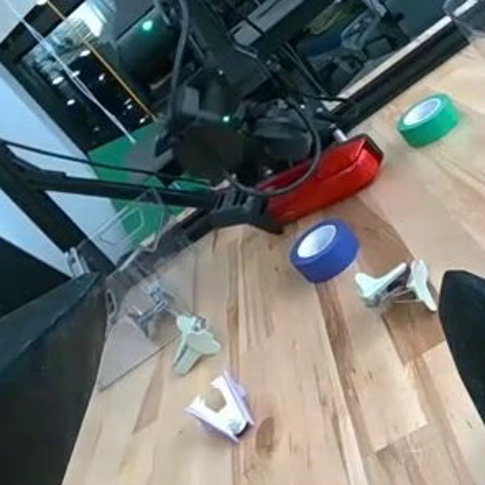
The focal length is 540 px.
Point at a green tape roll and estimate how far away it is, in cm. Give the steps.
Pixel: (428, 120)
Edge pixels: (401, 135), (454, 109)
Apparent span = √((454 − 401)² + (135 − 109)²) = 59 px
Real span ≈ 5.8 cm
Depth = focal length × real span ÷ apparent span = 540 × 5.8 ÷ 59 = 53.1 cm
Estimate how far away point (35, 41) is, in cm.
351.5
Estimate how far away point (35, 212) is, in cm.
77.6
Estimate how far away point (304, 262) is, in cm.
48.3
